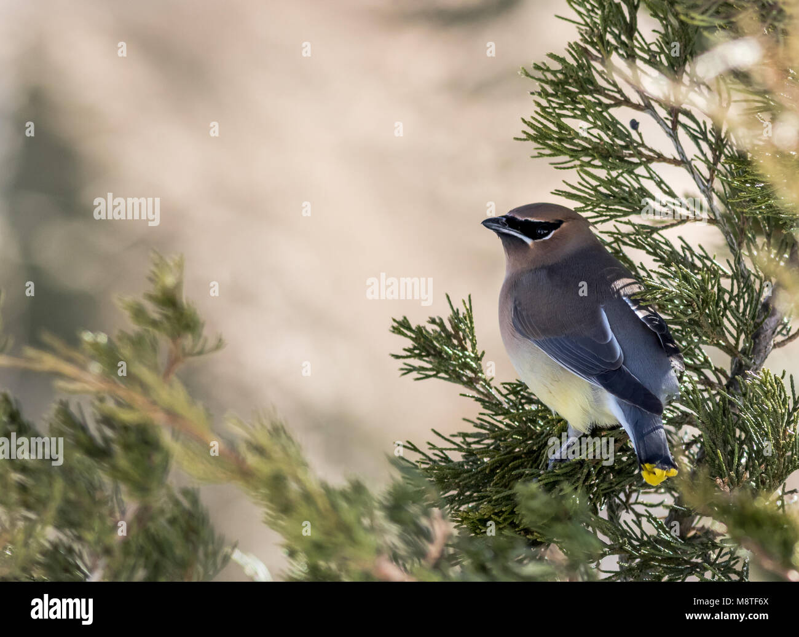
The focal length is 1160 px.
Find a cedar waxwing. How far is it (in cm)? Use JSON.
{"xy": [586, 333], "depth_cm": 52.1}
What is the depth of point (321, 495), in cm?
30.9
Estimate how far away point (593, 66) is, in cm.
46.8
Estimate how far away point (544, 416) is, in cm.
48.8
